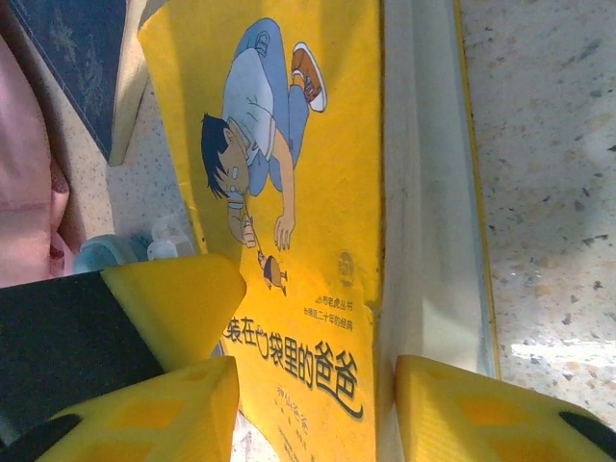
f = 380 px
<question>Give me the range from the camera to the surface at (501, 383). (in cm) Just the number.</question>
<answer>7.3</answer>
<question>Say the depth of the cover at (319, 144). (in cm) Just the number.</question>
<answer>9.5</answer>
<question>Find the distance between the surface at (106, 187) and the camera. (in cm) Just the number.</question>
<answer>27.5</answer>
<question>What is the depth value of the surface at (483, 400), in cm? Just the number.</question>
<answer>6.9</answer>
